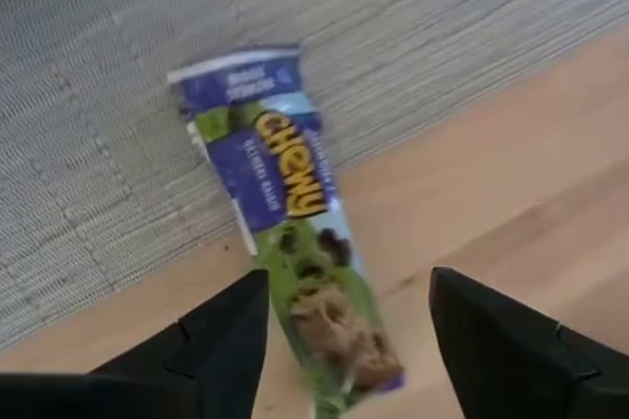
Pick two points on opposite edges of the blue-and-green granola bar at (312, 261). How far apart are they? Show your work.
Physical span ≈ 12.7 cm
Edge pixels: (228, 54), (366, 394)
Span in pixels = √((366 − 228)² + (394 − 54)²) = 367 px
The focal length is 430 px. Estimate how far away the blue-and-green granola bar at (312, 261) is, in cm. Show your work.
Depth = focal length × physical span / span in pixels = 430 × 12.7 / 367 = 14.9 cm
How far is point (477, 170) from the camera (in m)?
0.168
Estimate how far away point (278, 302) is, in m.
0.147
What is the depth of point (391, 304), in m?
0.175
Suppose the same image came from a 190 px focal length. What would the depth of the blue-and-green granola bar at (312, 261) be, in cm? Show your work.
Depth = focal length × physical span / span in pixels = 190 × 12.7 / 367 = 6.6 cm
